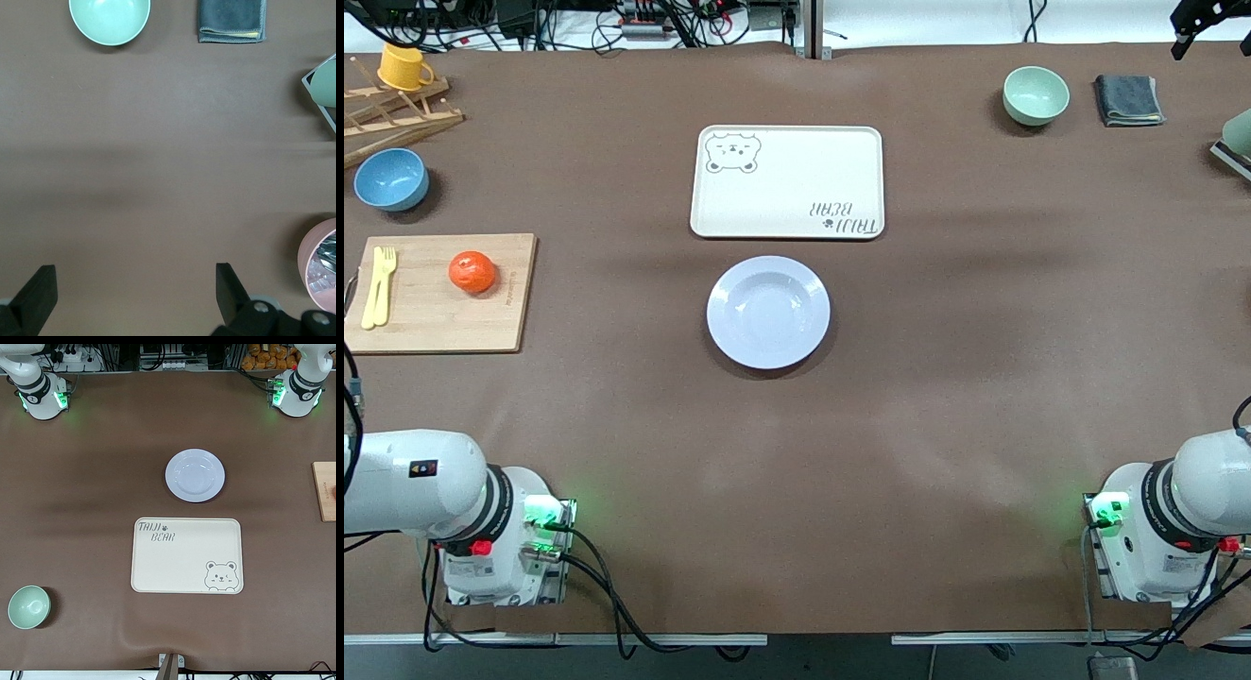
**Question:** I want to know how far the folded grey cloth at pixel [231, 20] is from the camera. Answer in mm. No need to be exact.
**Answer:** Approximately 496 millimeters

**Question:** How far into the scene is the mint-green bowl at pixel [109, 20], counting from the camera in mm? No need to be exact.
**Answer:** Approximately 487 millimeters

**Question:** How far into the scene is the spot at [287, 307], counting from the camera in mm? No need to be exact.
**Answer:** Approximately 624 millimeters

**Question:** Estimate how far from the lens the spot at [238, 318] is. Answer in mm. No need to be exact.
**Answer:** Approximately 101 millimeters

